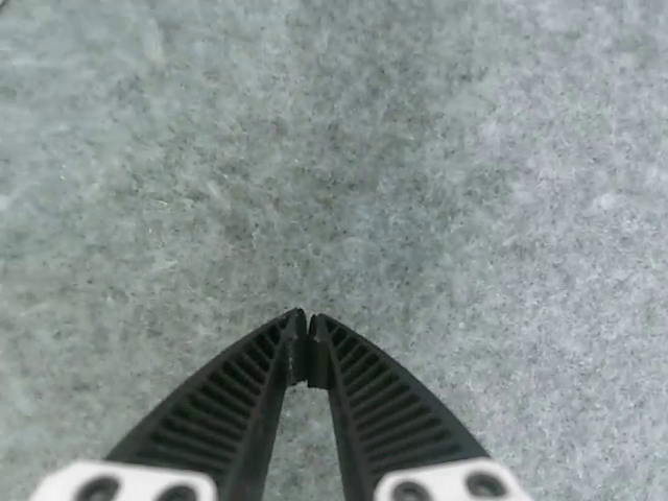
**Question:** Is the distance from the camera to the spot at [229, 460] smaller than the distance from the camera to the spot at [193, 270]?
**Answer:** yep

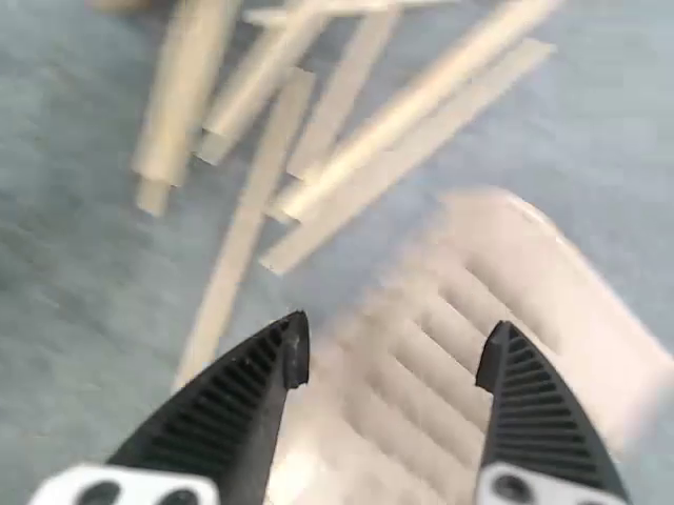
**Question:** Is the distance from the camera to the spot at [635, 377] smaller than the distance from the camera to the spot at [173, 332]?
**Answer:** nope

